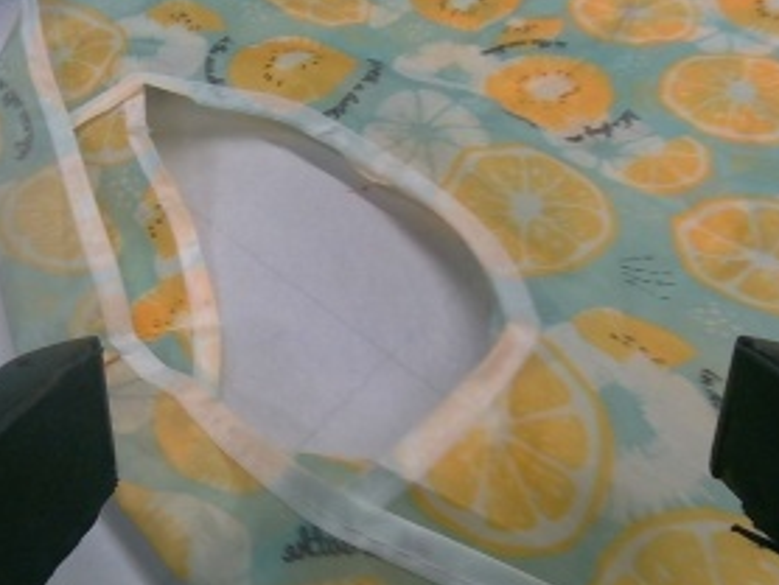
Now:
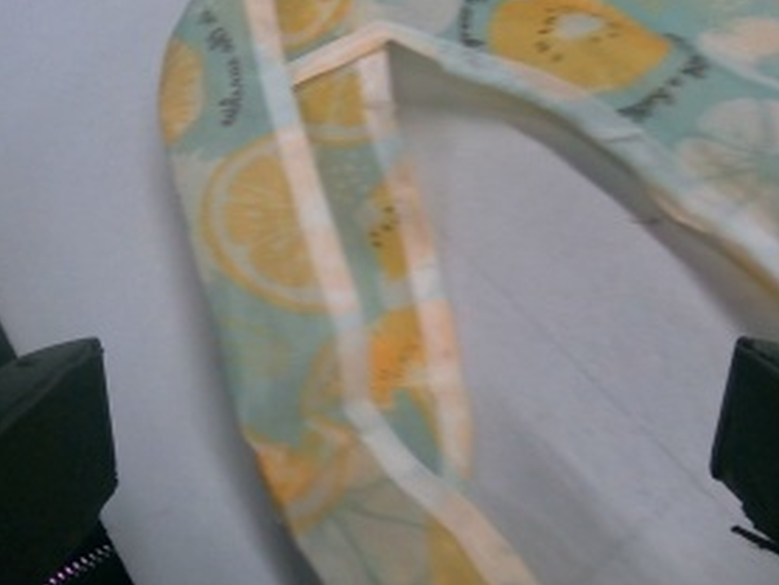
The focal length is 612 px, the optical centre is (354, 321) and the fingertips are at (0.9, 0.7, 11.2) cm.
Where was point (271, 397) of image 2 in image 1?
[44, 333]
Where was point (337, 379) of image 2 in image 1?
[101, 317]
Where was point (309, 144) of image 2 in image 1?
[85, 164]
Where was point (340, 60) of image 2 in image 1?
[110, 104]
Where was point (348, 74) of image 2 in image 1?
[117, 113]
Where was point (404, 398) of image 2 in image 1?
[171, 335]
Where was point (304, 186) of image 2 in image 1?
[78, 192]
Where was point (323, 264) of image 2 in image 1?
[89, 240]
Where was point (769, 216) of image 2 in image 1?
[425, 166]
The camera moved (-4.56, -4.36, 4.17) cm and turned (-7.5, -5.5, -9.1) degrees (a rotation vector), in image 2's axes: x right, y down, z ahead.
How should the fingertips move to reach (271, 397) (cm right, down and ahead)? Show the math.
In image 1: (44, 333)
Lens distortion: small
With the camera's turn undone = (44, 333) rotated by (7.5, 5.5, 9.1) degrees = (120, 211)
Parallax in y = 211 - 397 = -186 px
Pixels from centre = 211 - 321 = -110 px
Depth = (focal length * move down - pixels from centre * move ahead) / parallax = (612 * (-4.36) - (-110) * 4.17) / (-186) = (-2668.32 - (-458.7)) / (-186) = -2209.62 / (-186) = 11.9 cm
Right of the camera = (x - centre x) * depth / focal length = (271 - 354) * 11.9 / 612 = -1.6 cm
Down from the camera = (y - centre y) * depth / focal length = (397 - 321) * 11.9 / 612 = 1.5 cm
Offset = (right, down, depth) - fingertips = (-1.6, 1.5, 11.9) - (0.9, 0.7, 11.2) = (-2.5, 0.8, 0.7) cm
Would closing now pinch that exact spot? maybe
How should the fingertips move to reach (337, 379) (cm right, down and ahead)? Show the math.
In image 1: (101, 317)
Lens distortion: small
With the camera's turn undone = (101, 317) rotated by (7.5, 5.5, 9.1) degrees = (174, 203)
Parallax in y = 203 - 379 = -176 px
Pixels from centre = 203 - 321 = -118 px
Depth = (focal length * move down - pixels from centre * move ahead) / parallax = (612 * (-4.36) - (-118) * 4.17) / (-176) = (-2668.32 - (-492.06)) / (-176) = -2176.26 / (-176) = 12.4 cm
Right of the camera = (x - centre x) * depth / focal length = (337 - 354) * 12.4 / 612 = -0.3 cm
Down from the camera = (y - centre y) * depth / focal length = (379 - 321) * 12.4 / 612 = 1.2 cm
Offset = (right, down, depth) - fingertips = (-0.3, 1.2, 12.4) - (0.9, 0.7, 11.2) = (-1.2, 0.5, 1.2) cm
Would closing now pinch that exact spot? maybe
